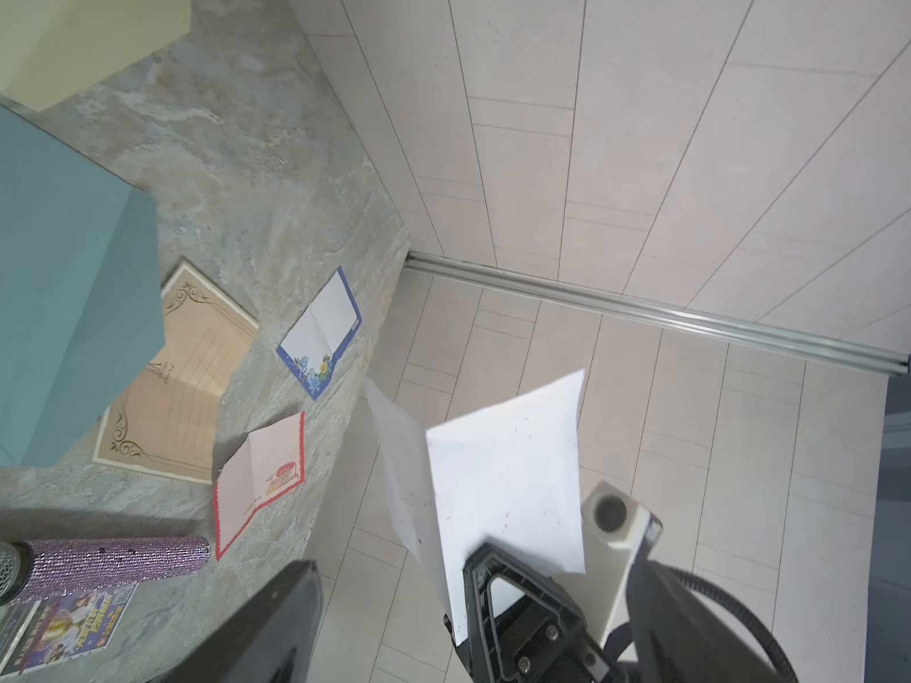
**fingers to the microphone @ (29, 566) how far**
approximately 38.4cm

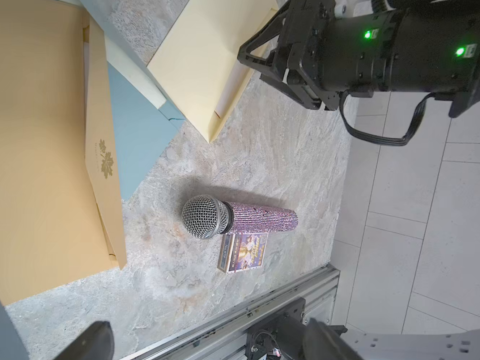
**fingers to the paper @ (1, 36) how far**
approximately 22.2cm

